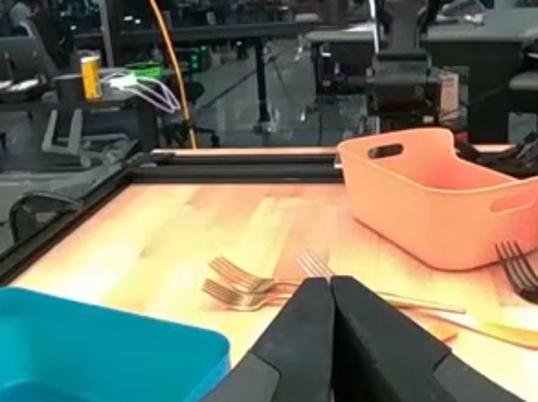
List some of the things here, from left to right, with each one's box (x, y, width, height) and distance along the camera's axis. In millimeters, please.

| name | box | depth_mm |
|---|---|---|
| office chair | [7, 191, 74, 53] | 668 |
| office chair | [20, 9, 59, 64] | 3137 |
| office chair | [40, 108, 96, 61] | 3108 |

